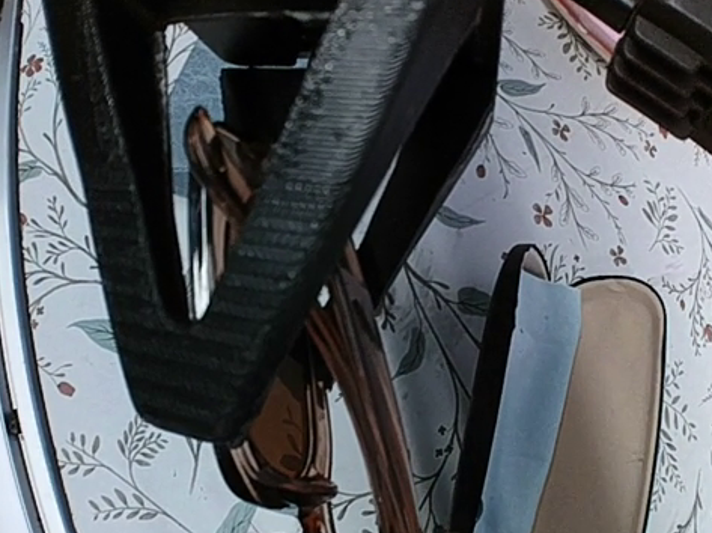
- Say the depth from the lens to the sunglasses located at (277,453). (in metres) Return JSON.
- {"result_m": 0.086}
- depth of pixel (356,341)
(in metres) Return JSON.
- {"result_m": 0.092}
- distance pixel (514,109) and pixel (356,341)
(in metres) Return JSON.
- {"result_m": 0.240}
